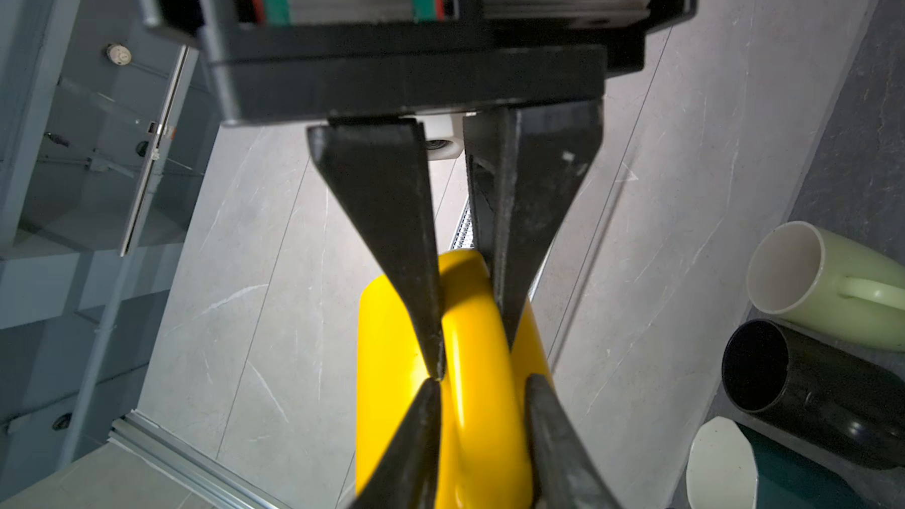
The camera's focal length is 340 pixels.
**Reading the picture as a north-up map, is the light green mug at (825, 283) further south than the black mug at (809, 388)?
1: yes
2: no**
2: no

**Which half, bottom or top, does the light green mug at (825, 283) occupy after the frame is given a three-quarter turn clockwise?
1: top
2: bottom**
1: top

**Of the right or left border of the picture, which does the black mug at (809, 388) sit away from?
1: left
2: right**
1: left

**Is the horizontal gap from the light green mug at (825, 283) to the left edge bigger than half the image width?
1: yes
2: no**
1: yes

